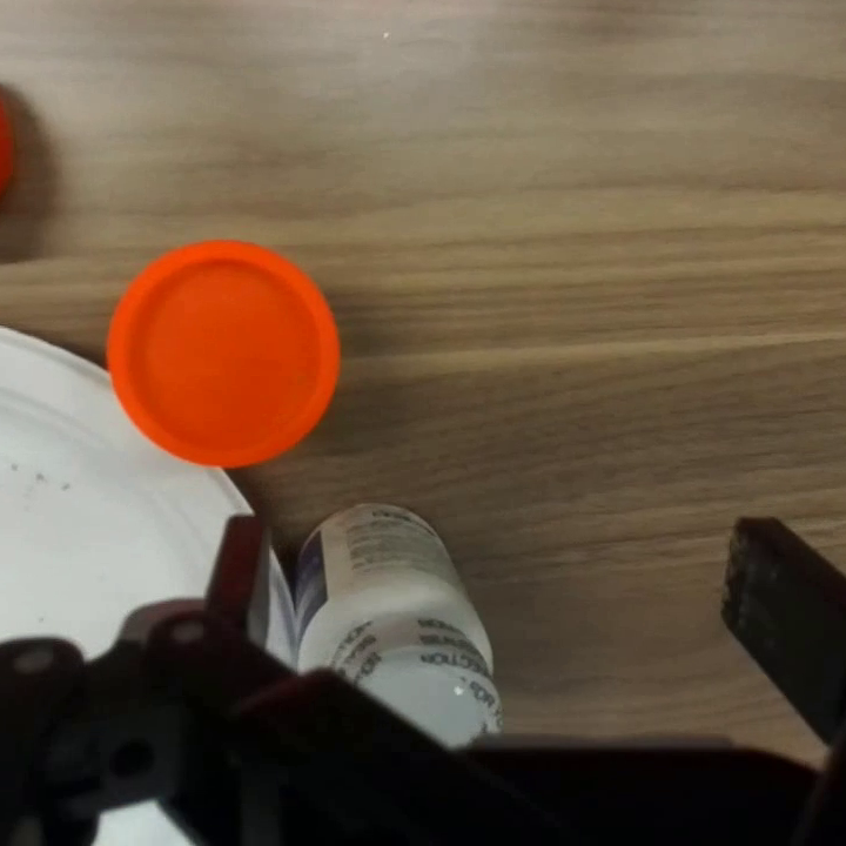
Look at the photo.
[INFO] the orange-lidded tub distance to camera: 19.2 centimetres
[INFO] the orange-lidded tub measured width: 5.0 centimetres
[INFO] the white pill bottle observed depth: 19.0 centimetres
